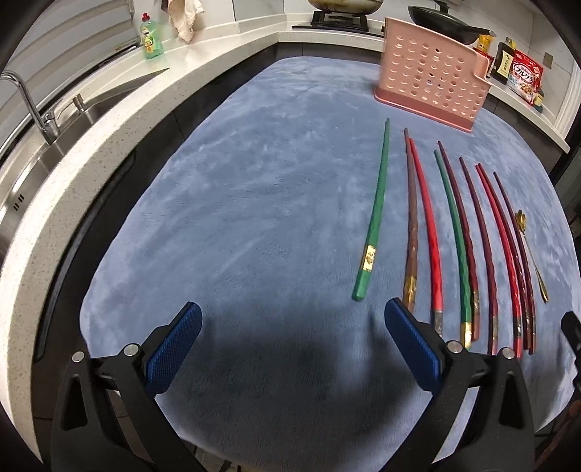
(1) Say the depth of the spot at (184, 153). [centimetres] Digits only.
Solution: 22.7
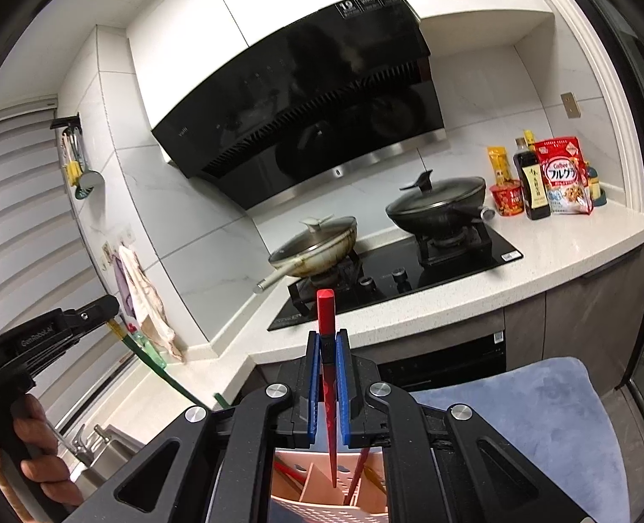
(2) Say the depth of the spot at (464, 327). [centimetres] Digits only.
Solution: 52.2
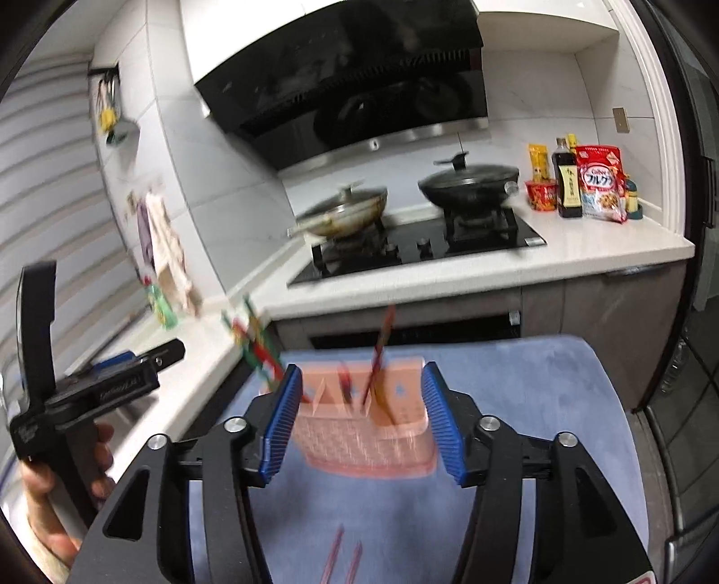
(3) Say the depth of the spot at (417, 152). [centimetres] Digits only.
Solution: 98.1
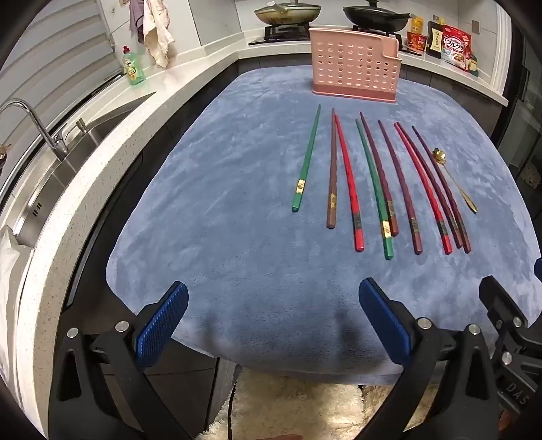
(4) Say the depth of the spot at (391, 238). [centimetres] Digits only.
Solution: 17.7
